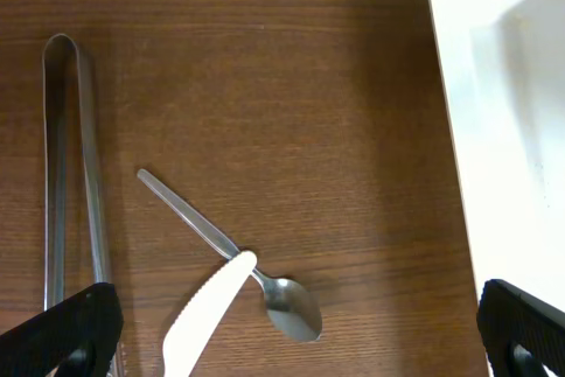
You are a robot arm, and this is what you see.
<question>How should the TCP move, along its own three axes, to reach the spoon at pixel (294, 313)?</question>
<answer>left 0.1 inches; down 3.6 inches; forward 3.2 inches</answer>
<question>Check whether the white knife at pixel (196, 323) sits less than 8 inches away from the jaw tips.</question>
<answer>yes</answer>
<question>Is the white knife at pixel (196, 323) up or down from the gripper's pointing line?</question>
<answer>down</answer>
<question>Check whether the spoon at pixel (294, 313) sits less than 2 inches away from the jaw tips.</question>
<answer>no</answer>
